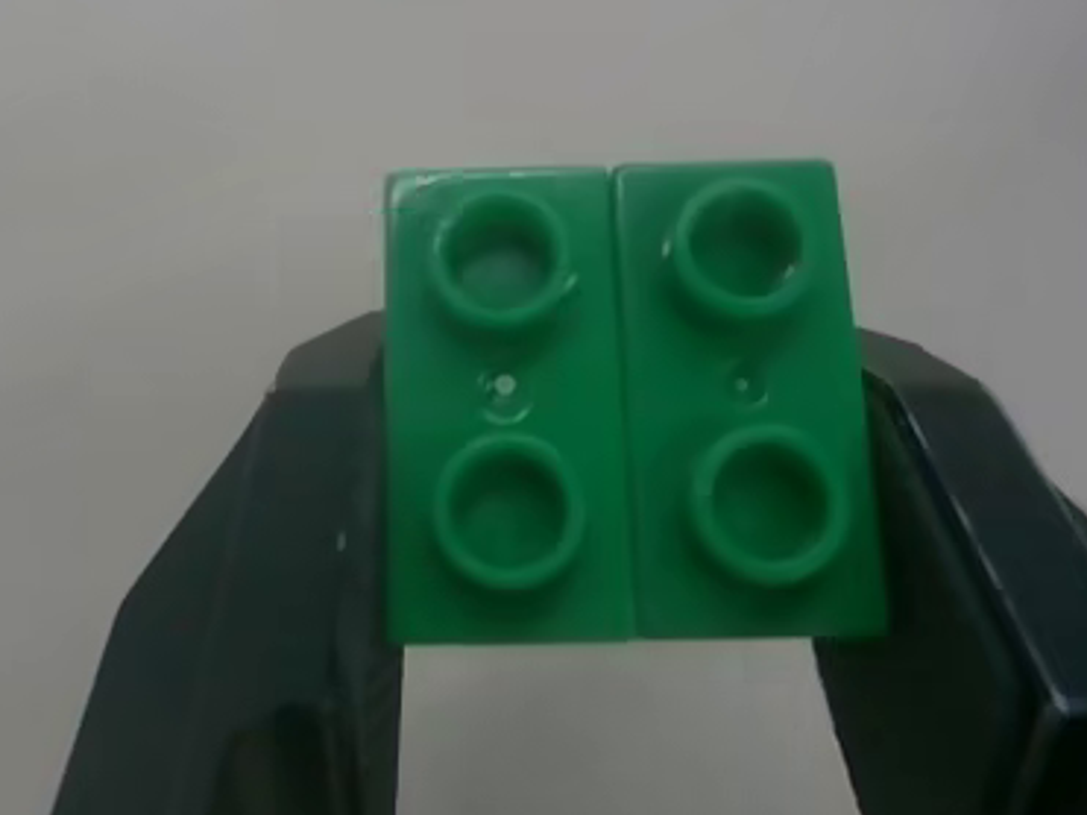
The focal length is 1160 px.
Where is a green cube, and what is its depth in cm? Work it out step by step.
Pixel: (505, 414)
Edges: (388, 408), (622, 405)
Size in the image = sqrt((622 - 388)^2 + (408 - 405)^2) = 234 px
Physical size ≈ 1.6 cm
Depth = focal length * physical size / size in the image = 1160 * 1.6 / 234 = 7.9 cm
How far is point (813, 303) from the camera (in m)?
0.079
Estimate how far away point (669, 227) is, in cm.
8.1
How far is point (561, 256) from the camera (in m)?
0.080
